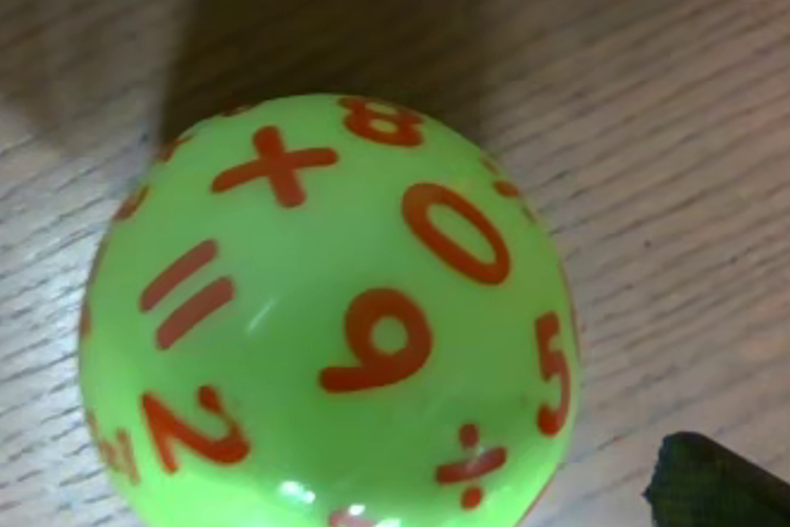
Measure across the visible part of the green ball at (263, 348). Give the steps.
Physical size ~ 5.7 cm
Endpoints: (79, 348), (576, 348)
Size in pixels = 576 - 79 = 497 px
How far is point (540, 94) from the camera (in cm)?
13.0
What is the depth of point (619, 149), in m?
0.133
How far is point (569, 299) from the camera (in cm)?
9.2
